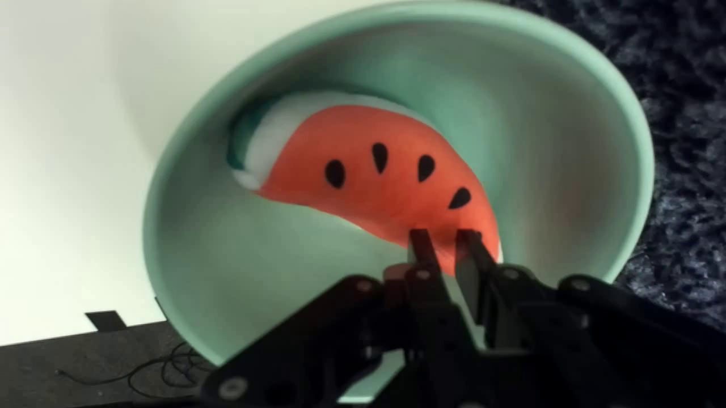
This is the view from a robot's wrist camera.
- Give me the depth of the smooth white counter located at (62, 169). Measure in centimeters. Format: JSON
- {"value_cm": 19.6}
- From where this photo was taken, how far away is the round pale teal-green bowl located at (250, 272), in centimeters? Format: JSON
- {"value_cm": 17.8}
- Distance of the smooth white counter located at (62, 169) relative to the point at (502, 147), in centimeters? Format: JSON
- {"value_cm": 20.5}
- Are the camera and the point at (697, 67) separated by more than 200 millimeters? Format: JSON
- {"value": false}
